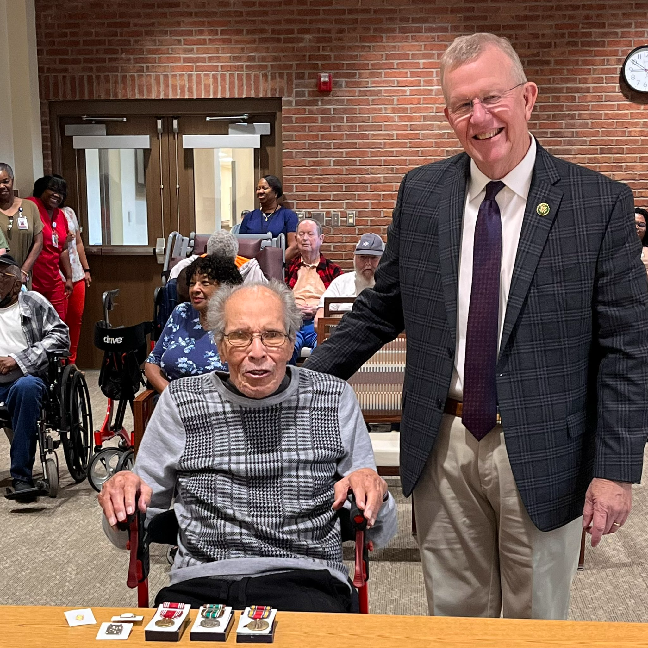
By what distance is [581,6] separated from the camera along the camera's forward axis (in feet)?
20.6

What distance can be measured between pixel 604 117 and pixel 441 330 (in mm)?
5434

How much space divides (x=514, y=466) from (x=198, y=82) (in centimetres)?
561

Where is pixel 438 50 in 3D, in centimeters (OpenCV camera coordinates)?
(90, -215, 640)

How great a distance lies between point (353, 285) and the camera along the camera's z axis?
4.96 meters

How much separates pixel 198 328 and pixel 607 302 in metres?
2.22

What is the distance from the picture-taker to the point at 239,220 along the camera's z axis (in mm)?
6973

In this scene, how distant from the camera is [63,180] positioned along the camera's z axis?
242 inches

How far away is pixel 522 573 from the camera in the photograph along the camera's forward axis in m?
1.63

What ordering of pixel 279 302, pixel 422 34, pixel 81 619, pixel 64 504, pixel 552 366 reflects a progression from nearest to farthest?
1. pixel 81 619
2. pixel 552 366
3. pixel 279 302
4. pixel 64 504
5. pixel 422 34

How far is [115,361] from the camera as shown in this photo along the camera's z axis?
399cm

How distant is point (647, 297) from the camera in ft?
5.00

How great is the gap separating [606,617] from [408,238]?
1711 mm

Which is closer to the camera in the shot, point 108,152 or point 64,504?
point 64,504

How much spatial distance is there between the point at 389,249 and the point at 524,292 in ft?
1.17

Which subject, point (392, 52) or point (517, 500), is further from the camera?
point (392, 52)

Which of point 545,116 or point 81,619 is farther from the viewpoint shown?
point 545,116

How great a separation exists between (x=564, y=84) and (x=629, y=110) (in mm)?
552

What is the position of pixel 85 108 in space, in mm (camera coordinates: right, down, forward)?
(-1961, -1776, 6703)

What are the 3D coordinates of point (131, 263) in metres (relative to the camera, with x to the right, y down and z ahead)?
(-1.64, -0.51, 6.91)

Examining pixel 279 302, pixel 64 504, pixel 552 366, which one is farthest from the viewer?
pixel 64 504

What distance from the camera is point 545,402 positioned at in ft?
5.11

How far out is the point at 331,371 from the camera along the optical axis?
188 centimetres
